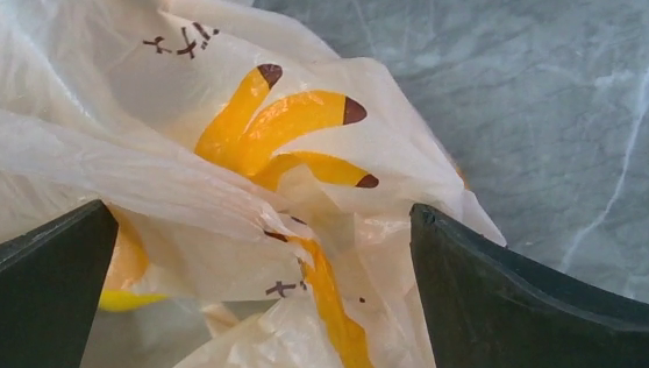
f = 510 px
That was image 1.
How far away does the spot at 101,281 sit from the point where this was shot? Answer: 13.6 centimetres.
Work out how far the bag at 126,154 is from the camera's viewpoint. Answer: 13.6 centimetres.
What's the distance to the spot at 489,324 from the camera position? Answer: 9.8 centimetres.
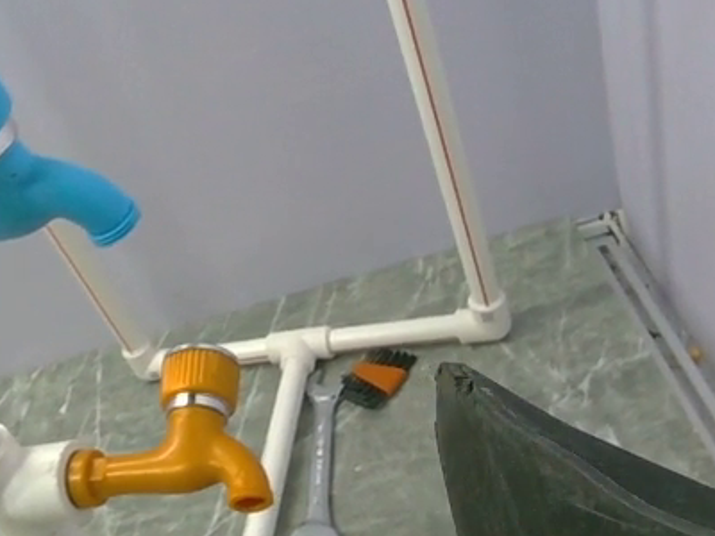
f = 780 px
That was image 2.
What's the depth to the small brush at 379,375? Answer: 75.6 centimetres.
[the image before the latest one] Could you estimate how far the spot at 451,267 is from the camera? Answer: 11.8 centimetres.
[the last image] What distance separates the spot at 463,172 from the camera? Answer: 65.7 centimetres.
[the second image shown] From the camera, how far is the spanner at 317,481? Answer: 68.3 centimetres.
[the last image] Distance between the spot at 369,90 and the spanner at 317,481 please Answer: 37.6 centimetres.
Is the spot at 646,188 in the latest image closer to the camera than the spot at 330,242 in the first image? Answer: No.
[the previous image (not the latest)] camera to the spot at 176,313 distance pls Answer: 21.9 centimetres.
